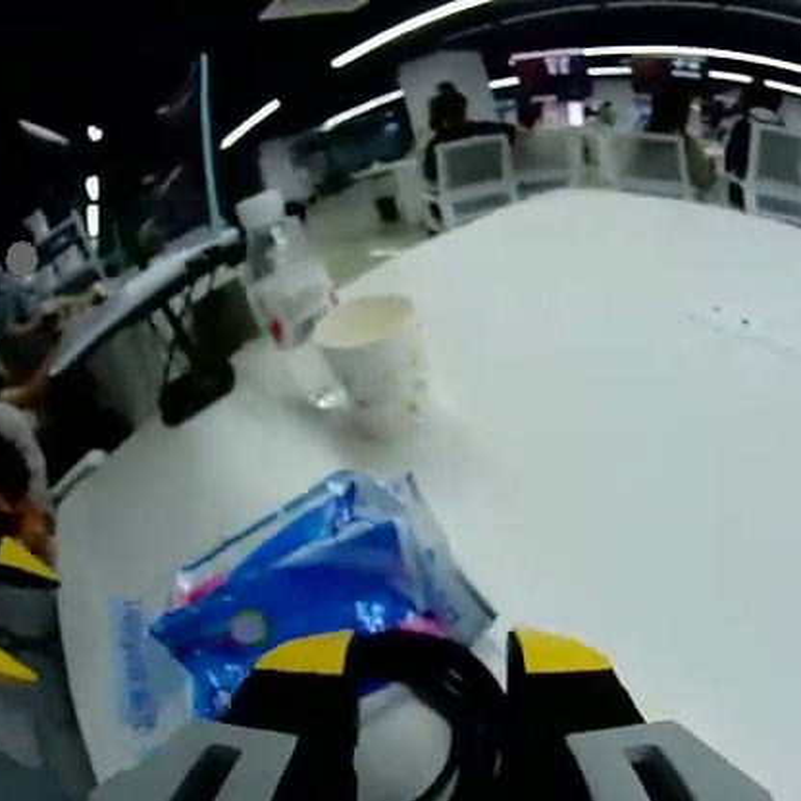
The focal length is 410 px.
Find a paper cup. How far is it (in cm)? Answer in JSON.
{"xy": [359, 326], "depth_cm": 25.4}
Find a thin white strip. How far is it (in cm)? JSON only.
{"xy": [330, 124], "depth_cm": 318.2}
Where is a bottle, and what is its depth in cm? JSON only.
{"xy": [291, 293], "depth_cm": 25.4}
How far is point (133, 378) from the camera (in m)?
1.32
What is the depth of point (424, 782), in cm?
12.2
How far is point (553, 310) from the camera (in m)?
0.35
